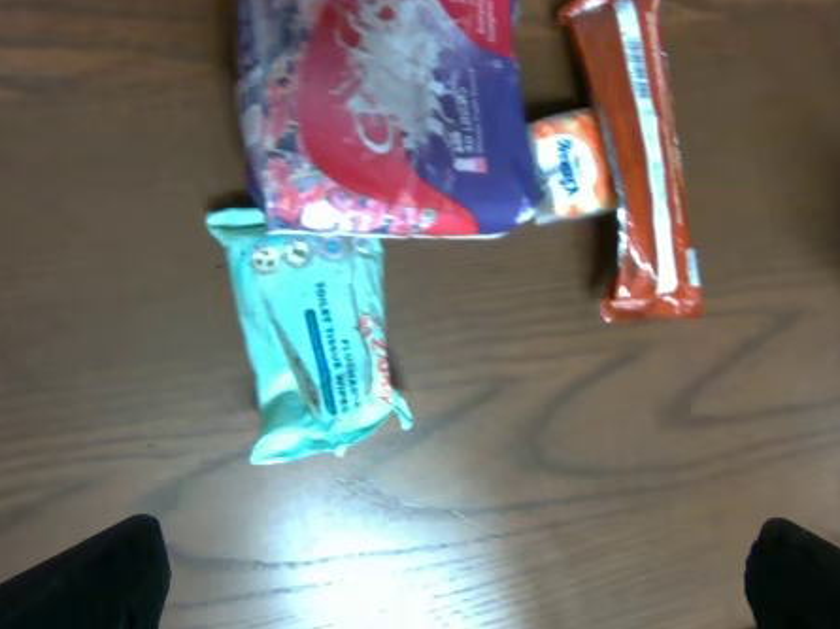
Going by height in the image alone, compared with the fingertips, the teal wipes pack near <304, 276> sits higher.
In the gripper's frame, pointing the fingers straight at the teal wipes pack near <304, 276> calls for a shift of 6.8 cm left and 2.7 cm down.
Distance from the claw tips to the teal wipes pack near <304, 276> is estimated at 20.7 cm.
